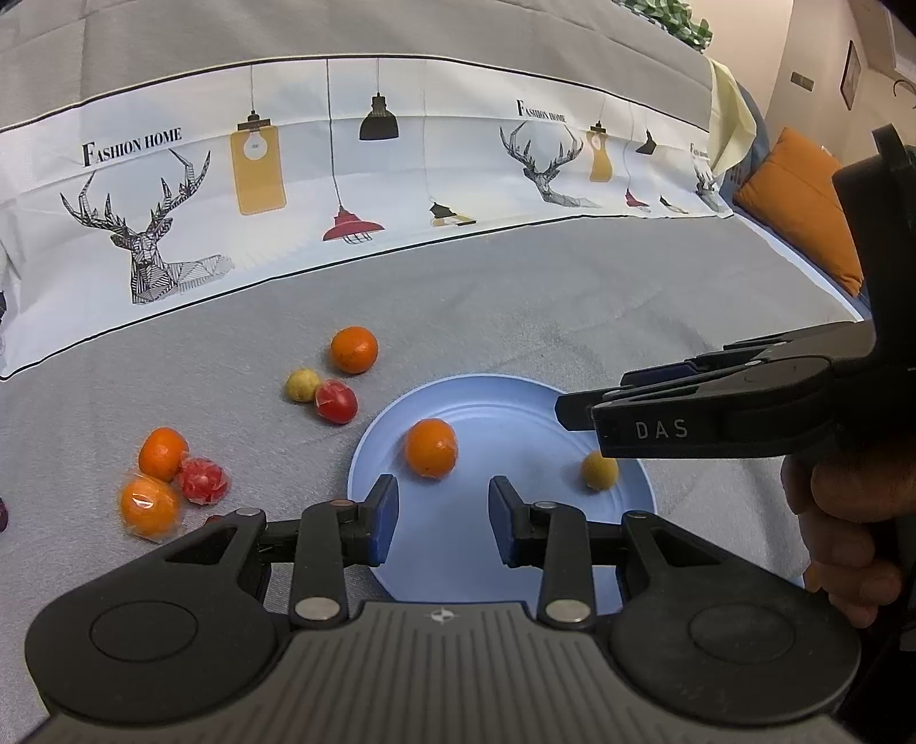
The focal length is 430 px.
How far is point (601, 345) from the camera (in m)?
0.41
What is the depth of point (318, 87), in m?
0.43
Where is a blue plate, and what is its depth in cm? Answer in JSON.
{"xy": [443, 556], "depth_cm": 24.0}
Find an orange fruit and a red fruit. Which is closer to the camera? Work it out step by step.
Orange fruit: at (430, 445), depth ~ 26.4 cm
Red fruit: at (335, 401), depth ~ 29.7 cm
Depths: 26.4 < 29.7
Closer to the camera: orange fruit
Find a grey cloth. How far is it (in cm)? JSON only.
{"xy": [577, 303], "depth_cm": 45.8}
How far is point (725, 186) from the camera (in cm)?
105.2
